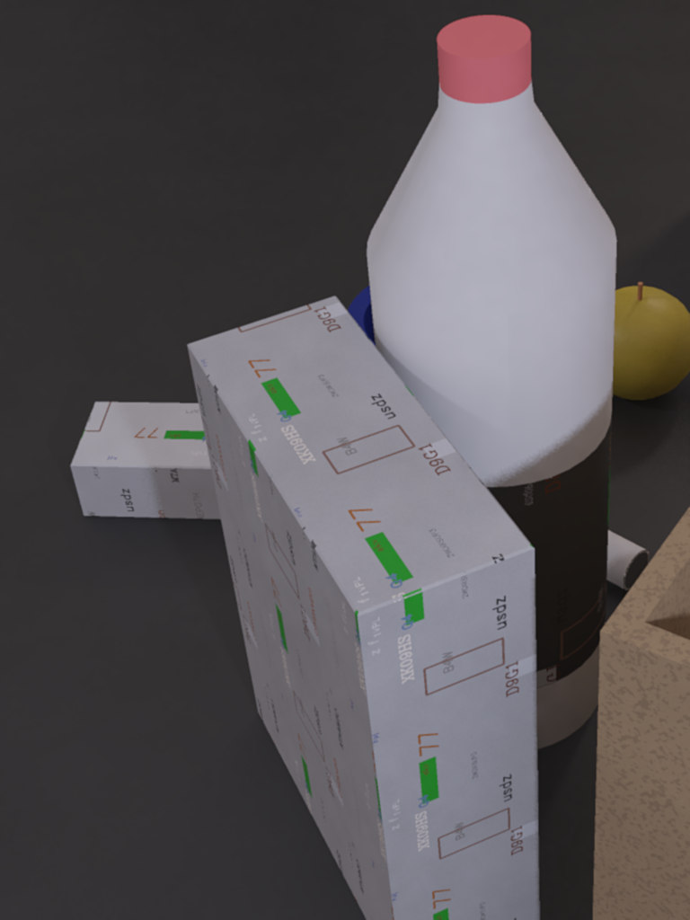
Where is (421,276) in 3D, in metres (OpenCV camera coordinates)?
(0.026, -0.062, 0.531)

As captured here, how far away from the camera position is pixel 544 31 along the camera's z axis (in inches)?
46.36

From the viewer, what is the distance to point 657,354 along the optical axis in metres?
0.809

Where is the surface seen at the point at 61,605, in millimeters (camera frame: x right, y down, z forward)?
(-138, 71, 769)

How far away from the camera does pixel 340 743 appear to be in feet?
1.810

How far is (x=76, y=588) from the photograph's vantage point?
77.7cm

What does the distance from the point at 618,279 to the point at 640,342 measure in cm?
13.2

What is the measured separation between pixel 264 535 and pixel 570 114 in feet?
2.028

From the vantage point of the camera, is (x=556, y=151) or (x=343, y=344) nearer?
(x=556, y=151)

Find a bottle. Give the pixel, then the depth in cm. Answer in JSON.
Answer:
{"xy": [511, 333], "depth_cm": 53.0}

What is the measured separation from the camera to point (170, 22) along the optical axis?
1246 mm

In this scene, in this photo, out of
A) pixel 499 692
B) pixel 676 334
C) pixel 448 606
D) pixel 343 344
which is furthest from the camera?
pixel 676 334

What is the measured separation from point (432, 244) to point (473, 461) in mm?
86

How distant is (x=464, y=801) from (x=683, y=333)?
0.355m

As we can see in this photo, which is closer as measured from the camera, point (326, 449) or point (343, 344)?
point (326, 449)

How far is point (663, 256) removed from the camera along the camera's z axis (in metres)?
0.945

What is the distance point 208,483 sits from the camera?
31.05 inches

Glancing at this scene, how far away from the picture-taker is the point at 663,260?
94.3 centimetres
